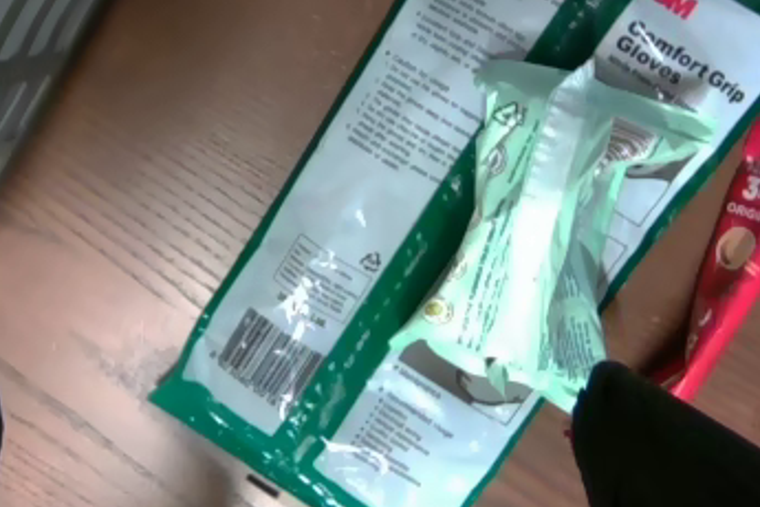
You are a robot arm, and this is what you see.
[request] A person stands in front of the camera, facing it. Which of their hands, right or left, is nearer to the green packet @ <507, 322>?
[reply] Left.
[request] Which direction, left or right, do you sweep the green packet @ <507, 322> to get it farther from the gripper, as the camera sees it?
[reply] Right.
